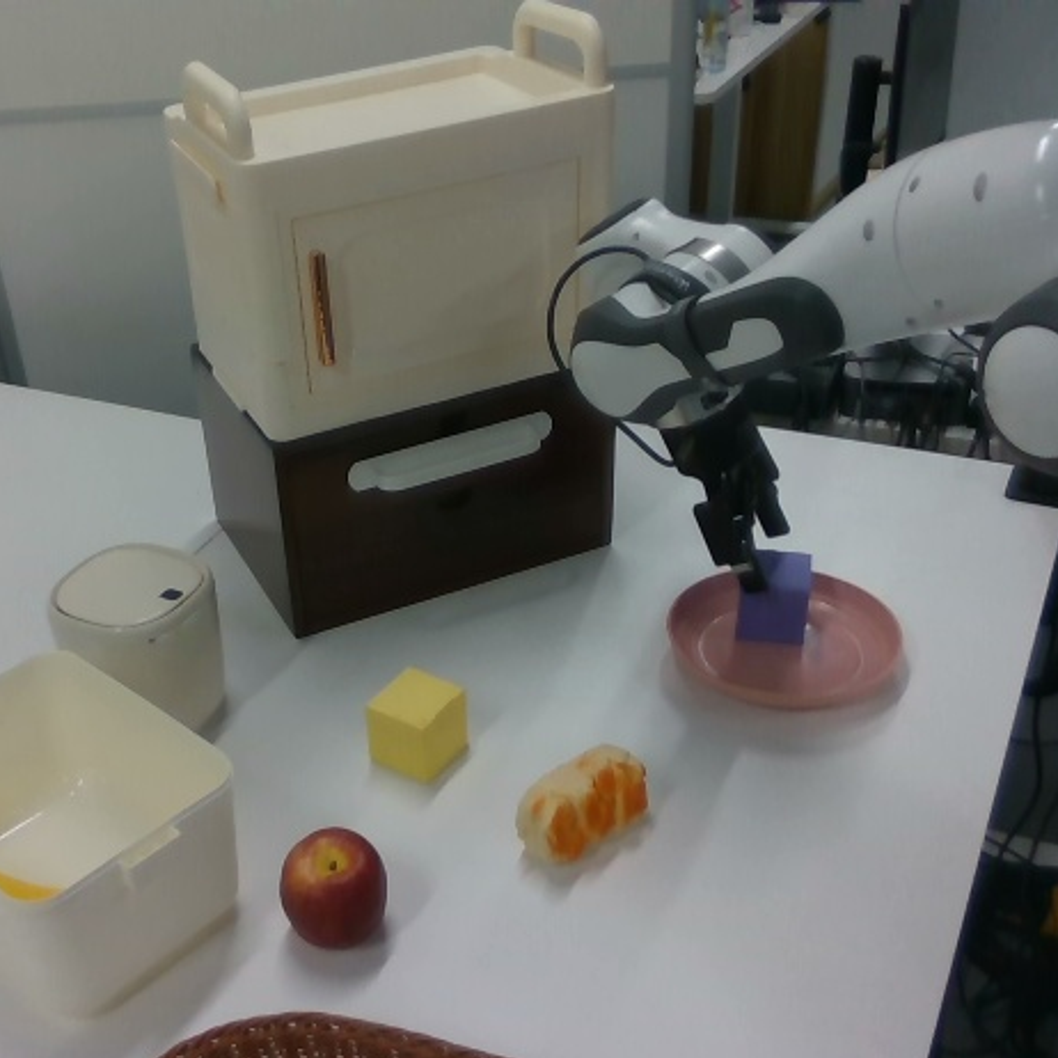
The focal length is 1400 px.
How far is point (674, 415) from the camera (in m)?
1.163
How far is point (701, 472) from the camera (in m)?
1.189
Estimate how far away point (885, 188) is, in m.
0.835
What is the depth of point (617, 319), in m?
1.018
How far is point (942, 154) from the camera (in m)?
0.804
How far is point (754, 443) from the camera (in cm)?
118.5
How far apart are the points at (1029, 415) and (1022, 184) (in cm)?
13.7
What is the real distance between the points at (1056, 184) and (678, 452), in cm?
48.0
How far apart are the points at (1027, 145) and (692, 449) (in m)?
0.457
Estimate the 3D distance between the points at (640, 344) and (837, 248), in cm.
17.1
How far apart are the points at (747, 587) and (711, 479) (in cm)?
10.2
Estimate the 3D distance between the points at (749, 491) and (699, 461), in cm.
5.6
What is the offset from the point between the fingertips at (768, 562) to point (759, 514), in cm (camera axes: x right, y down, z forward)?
0.0, -4.4, 2.7
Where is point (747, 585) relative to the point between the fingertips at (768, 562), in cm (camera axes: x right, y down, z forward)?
-3.1, 1.9, -4.3
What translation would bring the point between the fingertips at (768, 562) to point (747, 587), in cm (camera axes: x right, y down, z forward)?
-3.1, 2.1, -4.3
